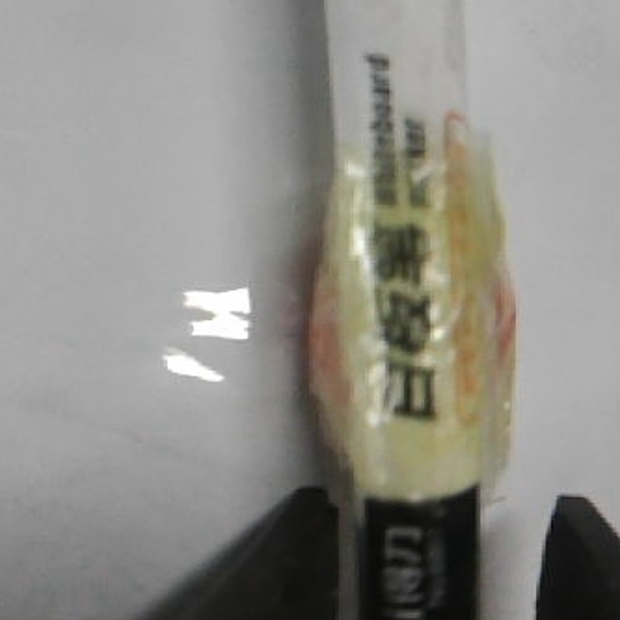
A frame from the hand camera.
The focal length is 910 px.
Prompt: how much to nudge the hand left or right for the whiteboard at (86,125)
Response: 3.5 centimeters left

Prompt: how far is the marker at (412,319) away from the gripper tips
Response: 3.8 centimeters

